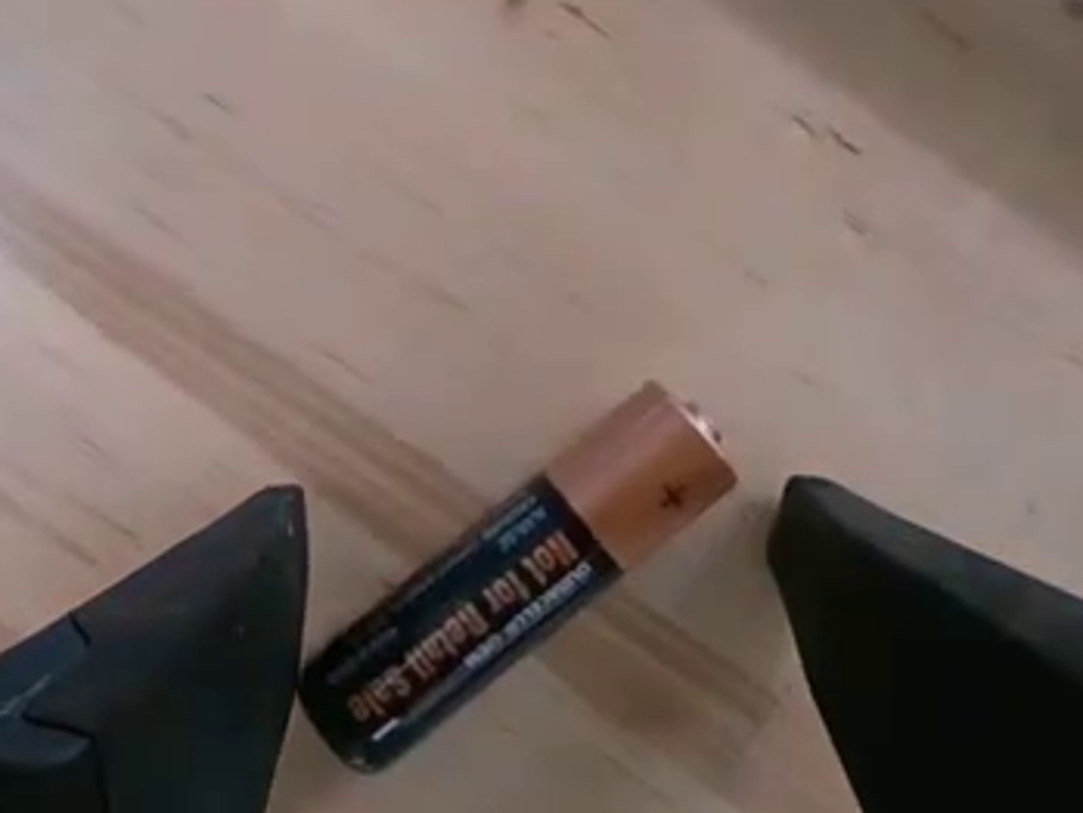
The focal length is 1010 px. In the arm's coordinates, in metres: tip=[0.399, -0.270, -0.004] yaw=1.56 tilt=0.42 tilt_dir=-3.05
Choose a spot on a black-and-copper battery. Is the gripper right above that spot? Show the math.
Black-and-copper battery: pixel (513, 581)
Spot straight below the gripper: (559, 529)
Gap right in the picture ≈ -0.006 m
Gap up in the picture ≈ -0.004 m
Picture right, in the arm's axes = (cos(yaw), sin(yaw)) = (cos(1.56), sin(1.56)) = (0.011, 1.000)
Picture up, in the arm's axes = (-sin(yaw), cos(yaw)) = (-1.000, 0.011)
Move = gap right × picture right + gap up × picture up = -0.006 × (0.011, 1.000) + (-0.004) × (-1.000, 0.011) = (0.004, -0.006) m
Goal = tip + move = (0.399, -0.270) + (0.004, -0.006) = (0.403, -0.276) m
Length of the move = √(0.004² + (-0.006)²) = 0.007 m
Lined up (within 0.02 m)? 0.007 < 0.02, so yes
